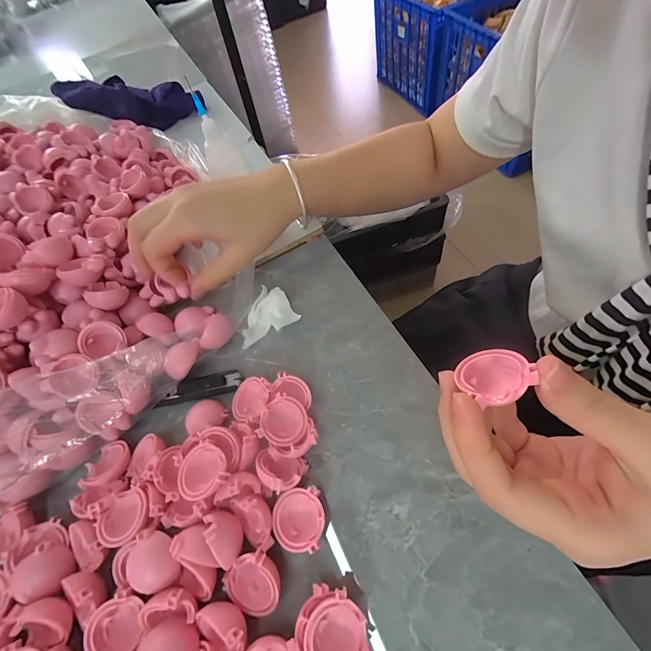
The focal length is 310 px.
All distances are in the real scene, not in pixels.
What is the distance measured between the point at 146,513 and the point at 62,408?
9.5cm

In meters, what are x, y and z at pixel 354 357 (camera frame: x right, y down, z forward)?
(0.022, 0.023, 0.228)

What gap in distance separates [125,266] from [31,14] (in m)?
1.345

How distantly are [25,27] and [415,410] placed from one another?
5.125 ft

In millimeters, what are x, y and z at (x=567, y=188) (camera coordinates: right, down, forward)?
(173, -99, 221)

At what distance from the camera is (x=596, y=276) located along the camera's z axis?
22.8 cm

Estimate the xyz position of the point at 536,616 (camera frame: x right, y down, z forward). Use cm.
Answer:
(10.2, 14.0, 14.9)

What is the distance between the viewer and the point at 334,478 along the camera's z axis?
0.630 feet

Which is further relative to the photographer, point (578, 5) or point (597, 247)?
point (597, 247)

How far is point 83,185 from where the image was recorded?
0.303m

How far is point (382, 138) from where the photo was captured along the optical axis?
309 millimetres

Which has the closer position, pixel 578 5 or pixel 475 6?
pixel 578 5

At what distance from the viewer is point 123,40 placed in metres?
1.115

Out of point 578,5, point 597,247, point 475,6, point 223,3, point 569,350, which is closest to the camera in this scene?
point 578,5

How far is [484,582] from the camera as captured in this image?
158 mm

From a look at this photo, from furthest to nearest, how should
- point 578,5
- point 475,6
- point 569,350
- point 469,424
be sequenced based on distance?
point 475,6
point 569,350
point 578,5
point 469,424

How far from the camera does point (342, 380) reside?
221 millimetres

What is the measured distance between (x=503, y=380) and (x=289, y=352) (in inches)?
5.76

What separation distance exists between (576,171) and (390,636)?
302 millimetres

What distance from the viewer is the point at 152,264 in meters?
0.235

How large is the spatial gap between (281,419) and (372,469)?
6.6cm

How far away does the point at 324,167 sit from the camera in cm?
27.7

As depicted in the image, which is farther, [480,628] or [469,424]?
[480,628]
